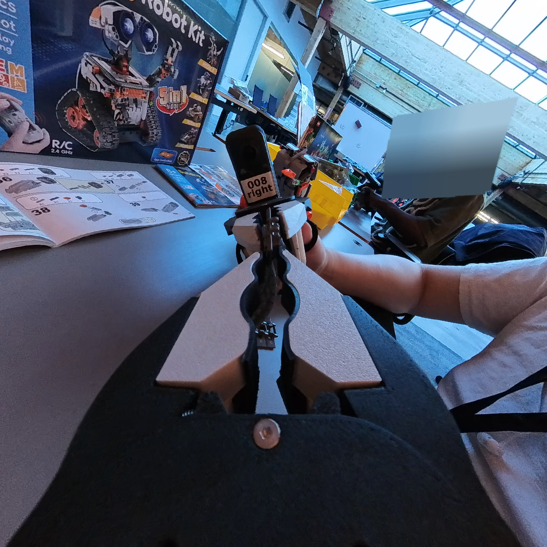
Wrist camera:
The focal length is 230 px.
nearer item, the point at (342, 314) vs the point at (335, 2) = point at (342, 314)
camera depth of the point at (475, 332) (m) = 3.0
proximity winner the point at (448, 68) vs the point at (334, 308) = point at (334, 308)
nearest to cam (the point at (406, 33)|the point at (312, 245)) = point at (312, 245)
